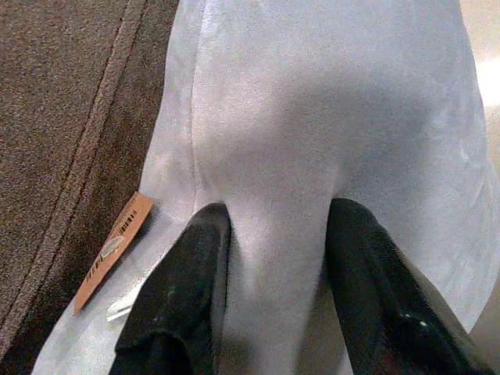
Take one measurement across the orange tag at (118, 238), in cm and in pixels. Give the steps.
True span ≈ 5.2 cm
Opposite edges: (74, 313), (144, 196)
Apparent span = √((144 − 74)² + (313 − 196)²) = 136 px
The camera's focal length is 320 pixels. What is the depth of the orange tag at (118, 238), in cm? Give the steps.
Distance from the camera = focal length × true span ÷ apparent span = 320 × 5.2 ÷ 136 = 12.2 cm
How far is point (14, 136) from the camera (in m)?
0.117
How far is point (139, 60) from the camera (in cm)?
12.3
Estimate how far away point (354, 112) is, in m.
0.092
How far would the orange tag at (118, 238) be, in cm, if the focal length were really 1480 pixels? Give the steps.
Distance from the camera = focal length × true span ÷ apparent span = 1480 × 5.2 ÷ 136 = 56.6 cm
